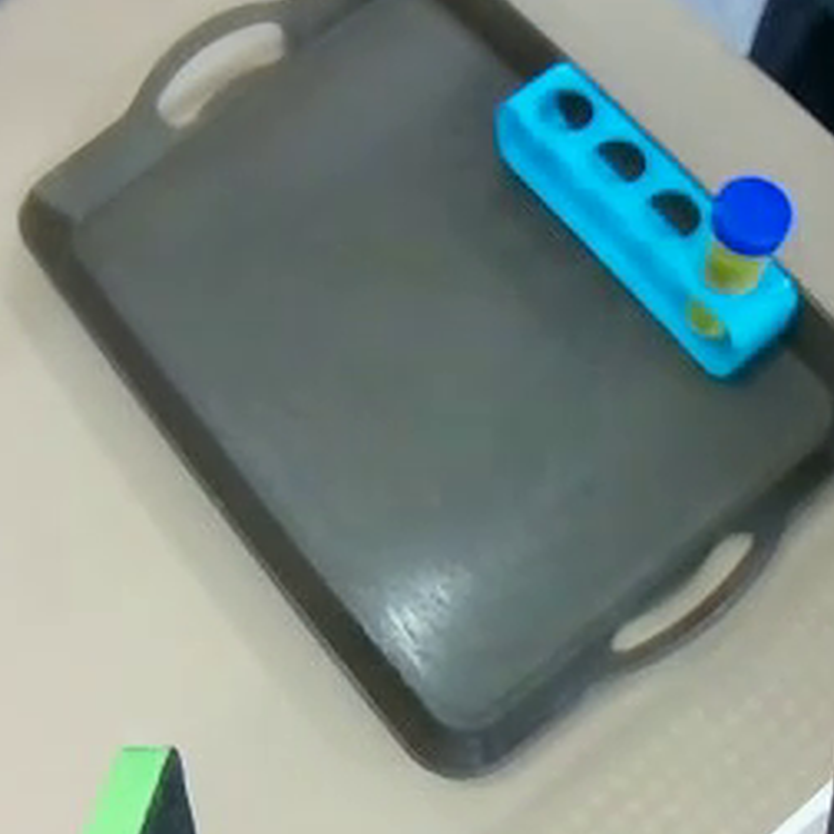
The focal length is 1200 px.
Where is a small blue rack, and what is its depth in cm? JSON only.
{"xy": [594, 167], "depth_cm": 56.5}
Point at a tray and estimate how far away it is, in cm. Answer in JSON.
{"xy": [451, 435], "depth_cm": 58.5}
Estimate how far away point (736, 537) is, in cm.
56.2
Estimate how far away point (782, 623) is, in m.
0.55
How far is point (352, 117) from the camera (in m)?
0.65
